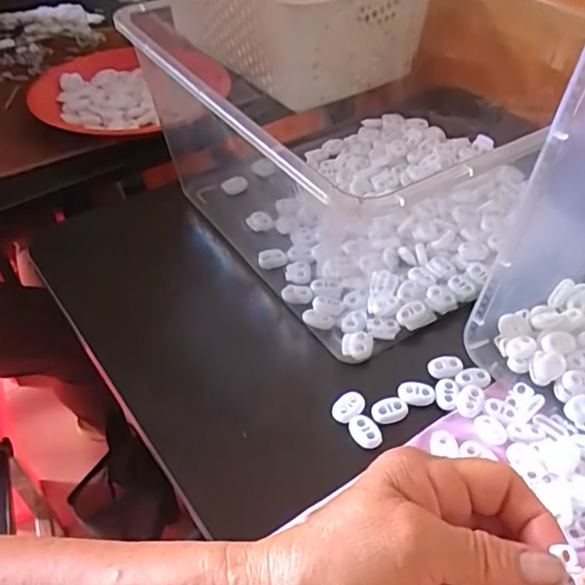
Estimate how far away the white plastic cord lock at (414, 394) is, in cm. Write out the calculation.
Opposite edges: (397, 394), (435, 394)
True size ≈ 2.4 cm
Size in the image = 435 - 397 = 38 px
Focal length ≈ 580 px
Distance = focal length × true size / size in the image = 580 × 2.4 / 38 = 36.6 cm
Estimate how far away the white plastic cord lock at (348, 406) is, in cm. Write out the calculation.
Opposite edges: (333, 418), (362, 396)
True size ≈ 2.2 cm
Size in the image = √((362 - 333)² + (418 - 396)²) = 36 px
Distance = focal length × true size / size in the image = 580 × 2.2 / 36 = 35.4 cm
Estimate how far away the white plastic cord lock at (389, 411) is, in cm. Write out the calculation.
Opposite edges: (371, 411), (408, 411)
True size ≈ 2.3 cm
Size in the image = 408 - 371 = 37 px
Distance = focal length × true size / size in the image = 580 × 2.3 / 37 = 36.1 cm
